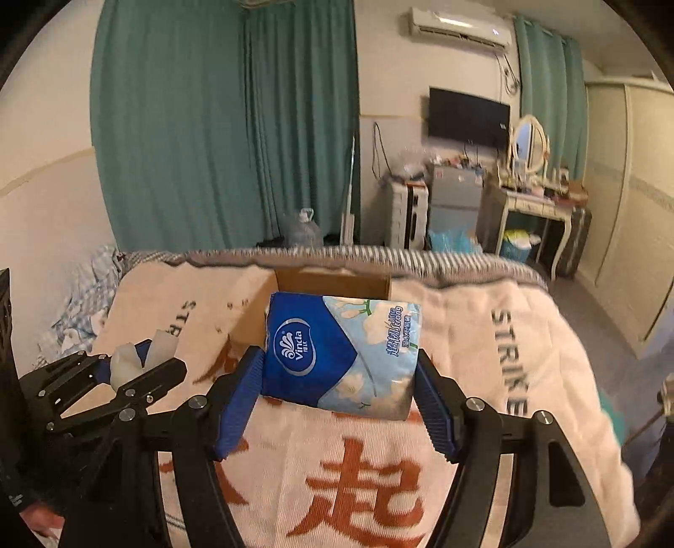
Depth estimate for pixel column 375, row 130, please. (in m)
1.83 m.
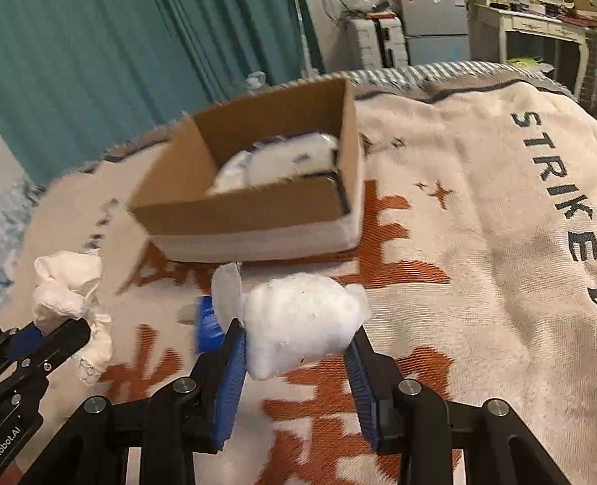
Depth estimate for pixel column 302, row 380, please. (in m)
0.22 m.
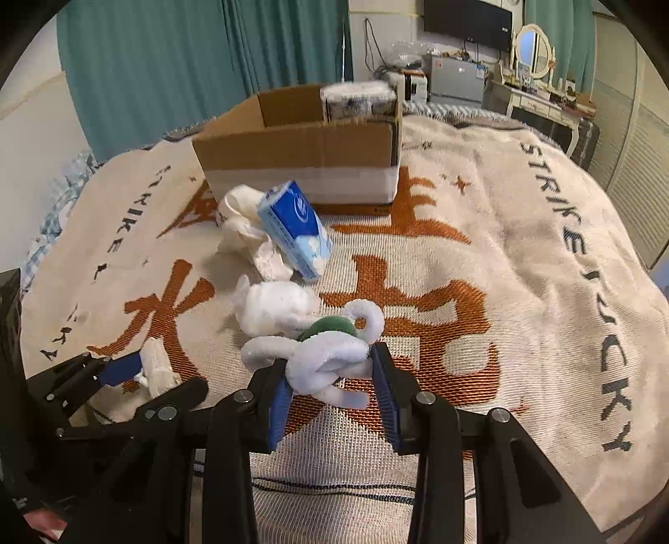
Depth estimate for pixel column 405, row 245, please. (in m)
0.23 m.
